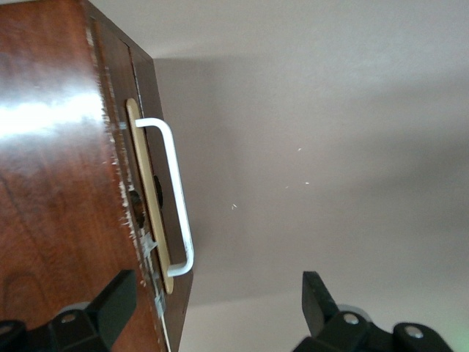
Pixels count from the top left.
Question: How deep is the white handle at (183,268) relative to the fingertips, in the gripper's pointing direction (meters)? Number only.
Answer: 0.139

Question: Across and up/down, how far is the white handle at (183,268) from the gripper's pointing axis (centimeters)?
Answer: left 4.8, down 4.6

